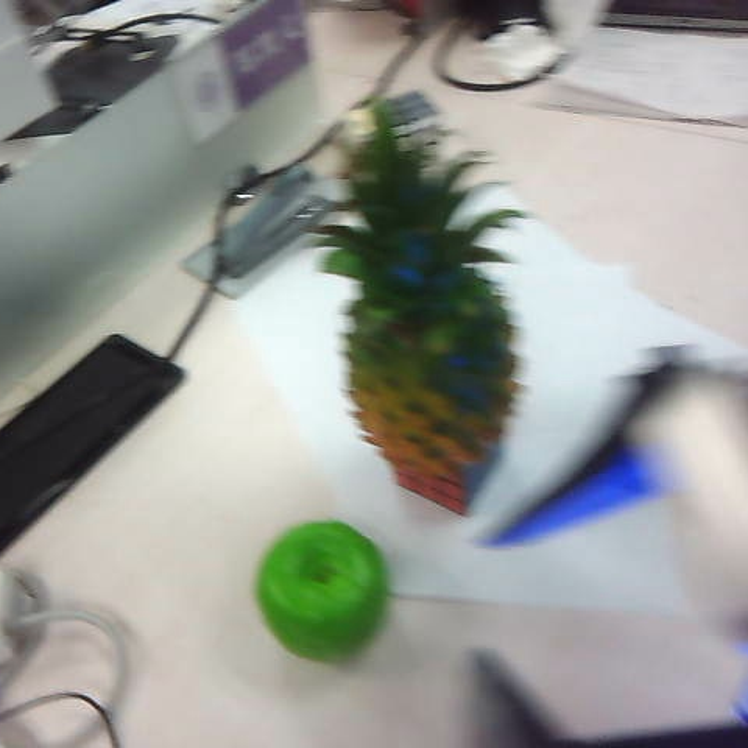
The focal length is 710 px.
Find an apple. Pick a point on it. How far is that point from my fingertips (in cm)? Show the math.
Where the fingertips would meet: at (218, 659), depth ≈ 9.5 cm
Apple: at (321, 589), depth ≈ 39.7 cm
Ahead = object depth − fingertip depth = 39.7 − 9.5 = 30.2 cm
Right of the fingertips ≈ 2.8 cm
Down from the fingertips ≈ 8.2 cm
Distance = √(ahead² + right² + down²) = √(30.2² + 2.8² + 8.2²) = 31.4 cm
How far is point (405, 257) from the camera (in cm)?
31.2
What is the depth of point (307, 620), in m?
0.389
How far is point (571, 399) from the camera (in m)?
0.517
